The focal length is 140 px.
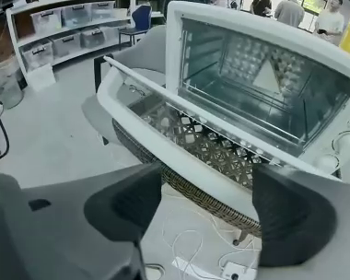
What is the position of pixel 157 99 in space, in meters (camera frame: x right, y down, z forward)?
(-0.060, -0.125, 0.438)

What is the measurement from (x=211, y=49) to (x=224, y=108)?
179 mm

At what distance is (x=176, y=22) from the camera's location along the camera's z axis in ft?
0.640

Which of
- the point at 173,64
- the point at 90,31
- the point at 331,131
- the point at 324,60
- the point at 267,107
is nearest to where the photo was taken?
the point at 324,60

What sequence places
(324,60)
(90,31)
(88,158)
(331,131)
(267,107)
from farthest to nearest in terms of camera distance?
(90,31)
(88,158)
(267,107)
(331,131)
(324,60)

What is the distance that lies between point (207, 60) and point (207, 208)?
0.377 metres

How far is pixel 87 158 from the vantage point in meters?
1.056

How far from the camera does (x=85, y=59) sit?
2043 millimetres

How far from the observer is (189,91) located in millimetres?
364

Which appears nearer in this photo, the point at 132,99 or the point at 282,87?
the point at 282,87

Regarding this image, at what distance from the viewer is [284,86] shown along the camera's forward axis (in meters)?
0.331

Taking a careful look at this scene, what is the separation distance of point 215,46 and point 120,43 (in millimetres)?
2598

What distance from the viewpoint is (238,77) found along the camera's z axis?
1.368 feet

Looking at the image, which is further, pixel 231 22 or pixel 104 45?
pixel 104 45

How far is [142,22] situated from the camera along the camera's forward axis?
6.216 feet

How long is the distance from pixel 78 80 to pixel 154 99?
73.81 inches

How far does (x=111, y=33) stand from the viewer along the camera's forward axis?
6.384 feet

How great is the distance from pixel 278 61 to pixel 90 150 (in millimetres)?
1296

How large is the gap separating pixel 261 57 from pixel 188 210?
0.891 m

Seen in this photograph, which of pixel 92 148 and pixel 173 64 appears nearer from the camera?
pixel 173 64

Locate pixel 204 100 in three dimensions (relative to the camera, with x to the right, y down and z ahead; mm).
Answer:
(79, -104, 358)

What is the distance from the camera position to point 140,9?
5.842 ft

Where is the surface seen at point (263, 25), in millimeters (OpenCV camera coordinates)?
(111, -142, 112)
